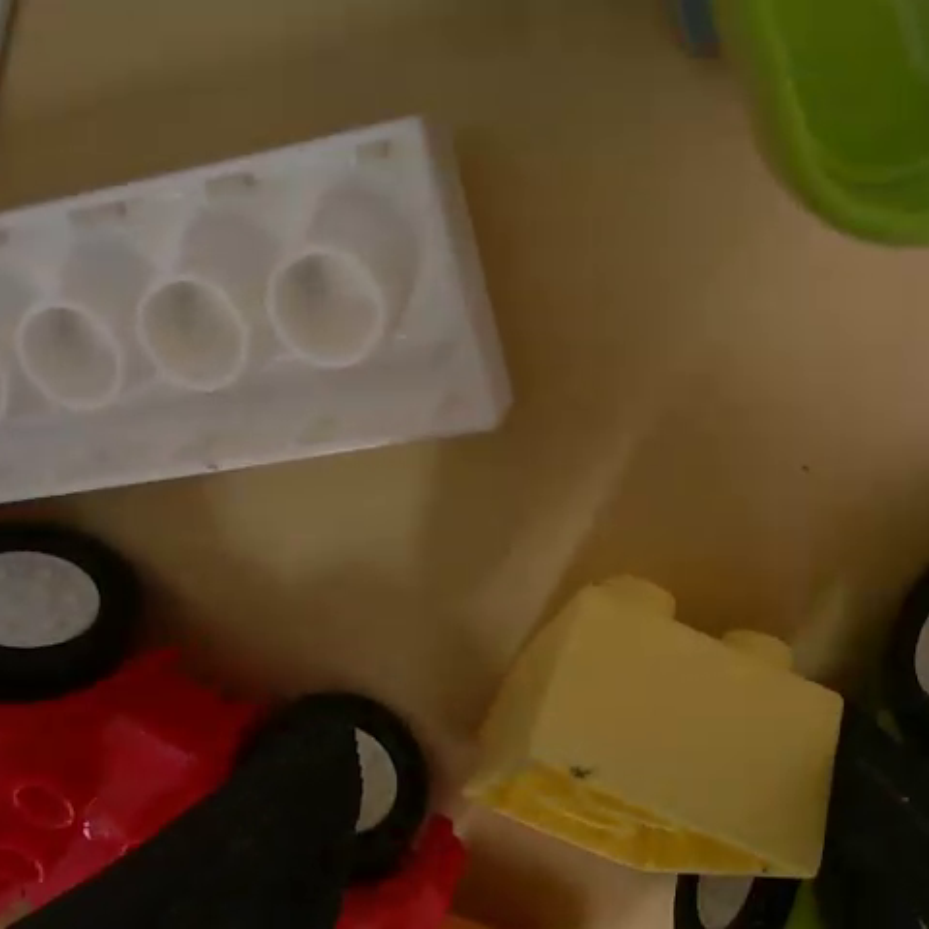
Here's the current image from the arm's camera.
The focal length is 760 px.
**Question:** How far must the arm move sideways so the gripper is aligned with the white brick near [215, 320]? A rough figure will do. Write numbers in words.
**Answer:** four centimetres left

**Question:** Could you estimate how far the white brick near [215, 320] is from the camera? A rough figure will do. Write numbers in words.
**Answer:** nine centimetres

